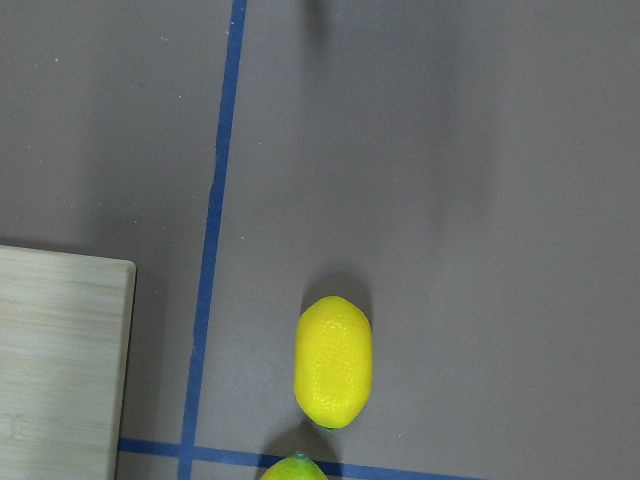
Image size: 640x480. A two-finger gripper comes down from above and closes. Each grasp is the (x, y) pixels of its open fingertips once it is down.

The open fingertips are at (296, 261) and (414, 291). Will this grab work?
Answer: No

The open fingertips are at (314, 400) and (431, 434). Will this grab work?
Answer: No

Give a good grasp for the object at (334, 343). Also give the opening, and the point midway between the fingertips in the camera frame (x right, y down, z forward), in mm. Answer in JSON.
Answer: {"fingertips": [[280, 353], [384, 356]], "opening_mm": 72, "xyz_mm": [8, 80, 317]}

